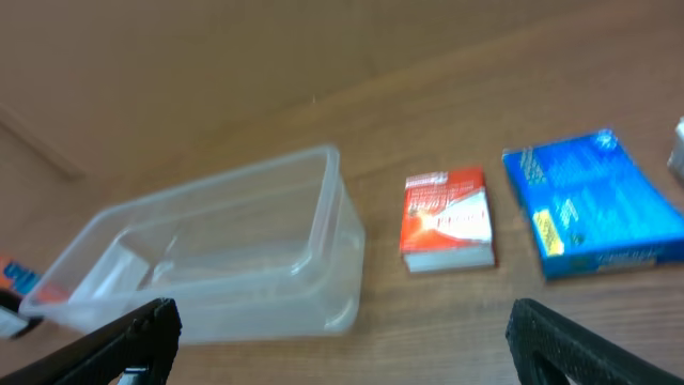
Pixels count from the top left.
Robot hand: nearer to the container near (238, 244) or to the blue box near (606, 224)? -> the blue box
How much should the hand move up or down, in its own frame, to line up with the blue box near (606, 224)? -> down 3.9 cm
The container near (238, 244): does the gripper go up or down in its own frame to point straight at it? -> down
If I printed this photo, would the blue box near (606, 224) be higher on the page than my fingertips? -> yes
